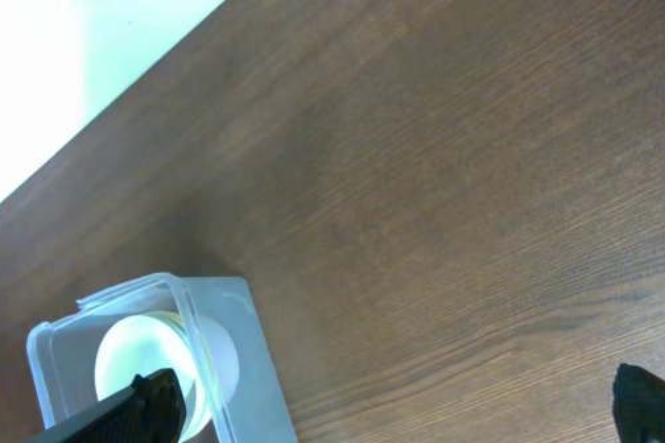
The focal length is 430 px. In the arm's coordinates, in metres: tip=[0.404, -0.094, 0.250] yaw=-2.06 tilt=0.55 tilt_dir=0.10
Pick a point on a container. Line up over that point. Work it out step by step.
Container: pixel (202, 305)
Going straight down, the gripper lands at: (496, 287)
Error right in the image: about -0.224 m
Error up in the image: about -0.016 m
Image right, in the arm's axes = (cos(yaw), sin(yaw)) = (cos(-2.06), sin(-2.06)) = (-0.470, -0.883)
Image up, in the arm's axes = (-sin(yaw), cos(yaw)) = (0.883, -0.470)
Move = error right * image right + error up * image up = -0.224 * (-0.470, -0.883) + (-0.016) * (0.883, -0.470) = (0.091, 0.205) m
New position = tip + move = (0.404, -0.094) + (0.091, 0.205) = (0.495, 0.111) m
Length of the move = sqrt(0.091^2 + 0.205^2) = 0.224 m
Lined up to begin with (within 0.02 m)? 0.224 >= 0.02, so no
